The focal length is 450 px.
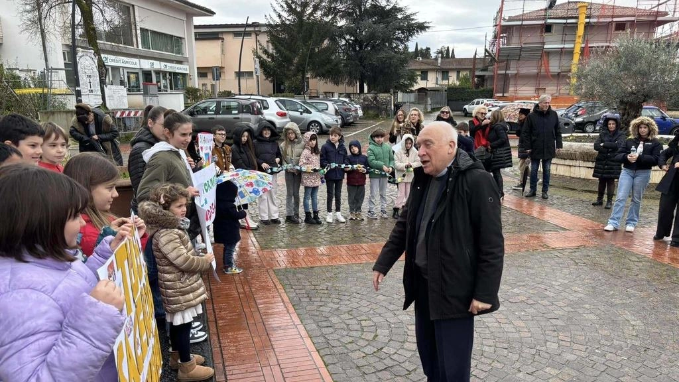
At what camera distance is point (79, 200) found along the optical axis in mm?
1759

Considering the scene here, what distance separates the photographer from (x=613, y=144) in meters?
8.62

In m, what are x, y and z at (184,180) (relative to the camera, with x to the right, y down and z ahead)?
(-1.38, -0.10, 4.00)

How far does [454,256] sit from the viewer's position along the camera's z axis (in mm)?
2805

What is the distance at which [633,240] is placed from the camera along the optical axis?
7.04 metres

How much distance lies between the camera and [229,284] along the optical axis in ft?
17.3

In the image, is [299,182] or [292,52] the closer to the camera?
[299,182]

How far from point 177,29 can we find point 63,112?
25.1 metres

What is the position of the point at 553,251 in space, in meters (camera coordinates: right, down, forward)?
(3.13, 0.88, 6.58)

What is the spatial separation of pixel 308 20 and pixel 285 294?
36.0m

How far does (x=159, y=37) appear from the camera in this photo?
116 ft

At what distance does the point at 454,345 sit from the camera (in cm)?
287

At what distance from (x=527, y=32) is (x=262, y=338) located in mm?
45040

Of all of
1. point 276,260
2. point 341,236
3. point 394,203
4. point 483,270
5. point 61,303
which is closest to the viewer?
point 61,303

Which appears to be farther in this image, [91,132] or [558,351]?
[91,132]

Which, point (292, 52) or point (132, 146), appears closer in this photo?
point (132, 146)

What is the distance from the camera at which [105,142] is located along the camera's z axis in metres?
8.75

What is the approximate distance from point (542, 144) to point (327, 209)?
16.2 ft

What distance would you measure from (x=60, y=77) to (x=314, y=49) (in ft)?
74.5

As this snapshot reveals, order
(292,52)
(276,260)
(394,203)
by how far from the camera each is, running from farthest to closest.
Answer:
(292,52), (394,203), (276,260)

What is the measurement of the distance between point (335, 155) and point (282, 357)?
14.7 feet

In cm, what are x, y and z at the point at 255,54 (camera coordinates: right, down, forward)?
(-682, -1108, 3653)

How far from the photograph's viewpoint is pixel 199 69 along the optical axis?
50219 millimetres
